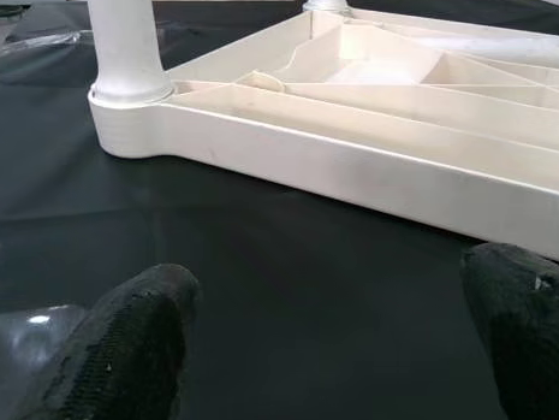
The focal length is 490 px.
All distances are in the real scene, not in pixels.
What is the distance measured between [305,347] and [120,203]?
13.7 centimetres

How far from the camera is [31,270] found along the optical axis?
225 millimetres

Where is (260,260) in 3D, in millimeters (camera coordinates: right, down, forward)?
(-8, 24, 234)

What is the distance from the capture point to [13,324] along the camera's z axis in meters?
0.199

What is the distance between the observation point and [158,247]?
0.240m

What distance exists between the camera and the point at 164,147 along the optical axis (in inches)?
12.21

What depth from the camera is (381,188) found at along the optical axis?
9.99 inches

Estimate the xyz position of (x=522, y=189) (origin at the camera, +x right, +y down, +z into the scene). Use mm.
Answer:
(111, -9, 218)

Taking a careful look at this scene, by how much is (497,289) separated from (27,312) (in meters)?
0.188

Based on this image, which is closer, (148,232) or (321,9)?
(148,232)

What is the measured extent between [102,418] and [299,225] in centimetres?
19.8

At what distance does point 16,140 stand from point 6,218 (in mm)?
88

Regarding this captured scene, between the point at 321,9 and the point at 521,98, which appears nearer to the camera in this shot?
the point at 521,98

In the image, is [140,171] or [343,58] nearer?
[140,171]

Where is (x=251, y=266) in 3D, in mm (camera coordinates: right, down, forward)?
(-12, 26, 230)

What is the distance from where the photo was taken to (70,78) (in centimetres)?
42.1

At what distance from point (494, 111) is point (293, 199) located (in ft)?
0.439

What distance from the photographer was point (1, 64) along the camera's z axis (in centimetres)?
44.1

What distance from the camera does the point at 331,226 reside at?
257 mm

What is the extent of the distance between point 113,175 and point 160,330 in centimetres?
23.2

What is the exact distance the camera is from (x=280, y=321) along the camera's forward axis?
202 mm

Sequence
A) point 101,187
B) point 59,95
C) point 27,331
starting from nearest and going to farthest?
point 27,331
point 101,187
point 59,95

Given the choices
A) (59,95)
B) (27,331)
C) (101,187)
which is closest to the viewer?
(27,331)
